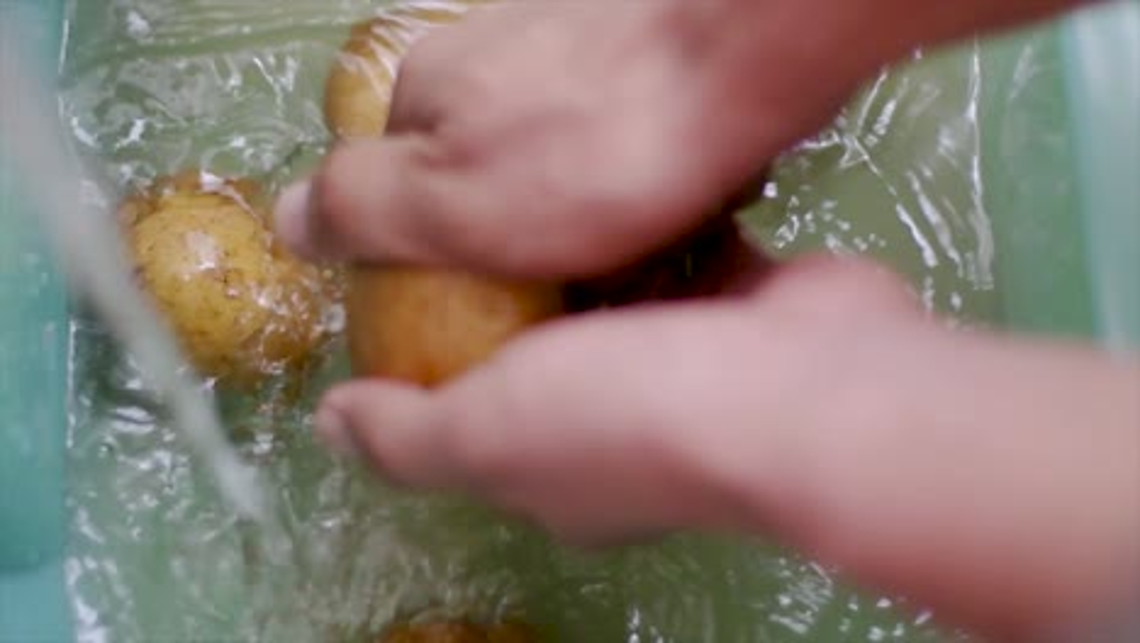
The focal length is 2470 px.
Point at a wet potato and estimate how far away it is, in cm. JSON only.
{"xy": [222, 278], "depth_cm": 66.8}
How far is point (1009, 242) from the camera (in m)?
0.750
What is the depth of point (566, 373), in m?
0.502
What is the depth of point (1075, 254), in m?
0.729
